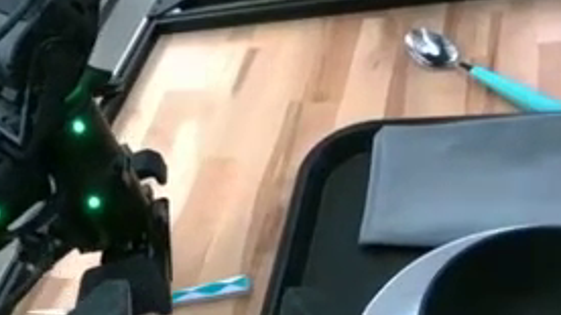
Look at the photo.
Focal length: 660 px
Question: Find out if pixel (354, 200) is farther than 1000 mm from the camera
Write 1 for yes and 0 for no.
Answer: 0

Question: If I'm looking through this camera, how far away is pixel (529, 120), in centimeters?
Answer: Depth: 60.1 cm.

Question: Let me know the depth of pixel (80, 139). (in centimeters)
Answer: Approximately 44.4 cm.

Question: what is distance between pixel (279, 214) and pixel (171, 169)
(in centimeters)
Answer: Just about 14.3 cm.

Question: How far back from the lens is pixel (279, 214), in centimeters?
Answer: Pixel (279, 214) sits about 61.8 cm away.

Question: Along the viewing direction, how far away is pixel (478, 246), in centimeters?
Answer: It's roughly 46.7 cm from the lens.

